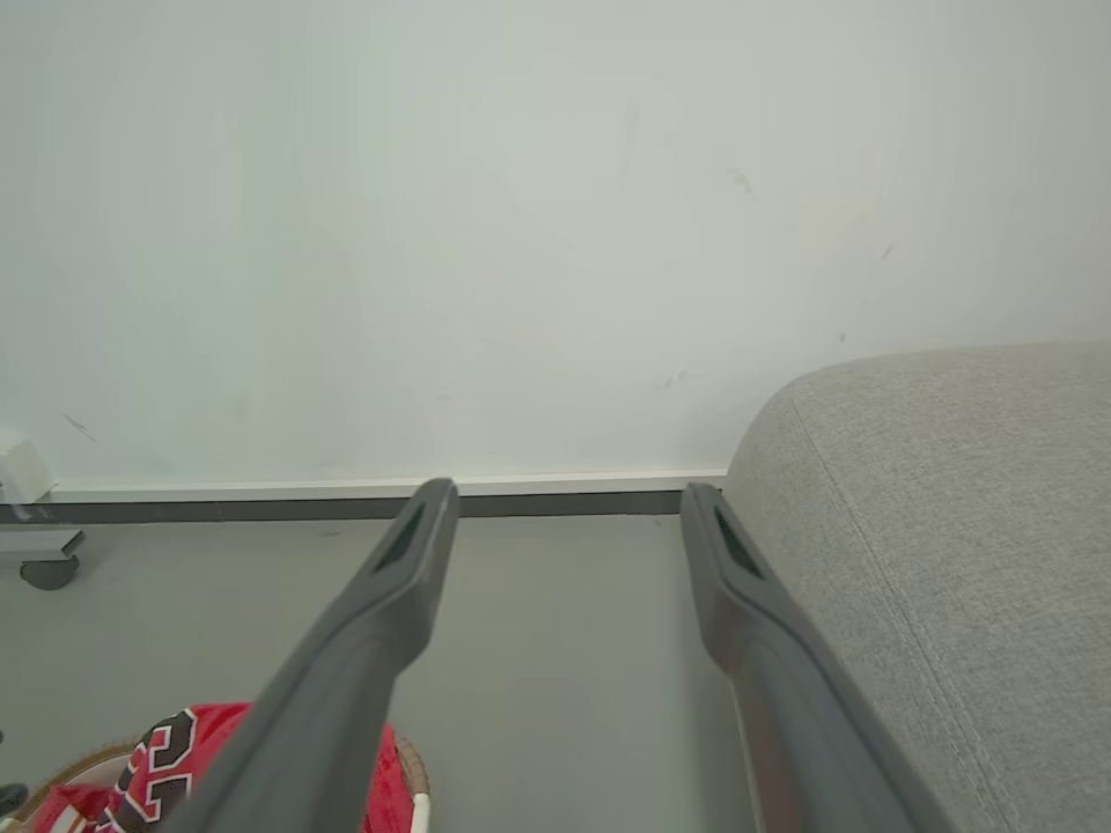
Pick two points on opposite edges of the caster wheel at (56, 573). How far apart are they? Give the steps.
True span ≈ 7.6 cm
Opposite edges: (21, 578), (78, 571)
Apparent span = √((78 - 21)² + (578 - 571)²) = 57 px
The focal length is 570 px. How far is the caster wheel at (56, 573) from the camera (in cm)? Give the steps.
Distance from the camera = focal length · true span / apparent span = 570 · 7.6 / 57 = 76.0 cm
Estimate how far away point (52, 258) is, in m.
0.65
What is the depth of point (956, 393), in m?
0.34
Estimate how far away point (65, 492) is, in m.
0.85
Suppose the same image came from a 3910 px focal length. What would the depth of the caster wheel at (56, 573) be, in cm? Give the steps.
Distance from the camera = focal length · true span / apparent span = 3910 · 7.6 / 57 = 521.3 cm
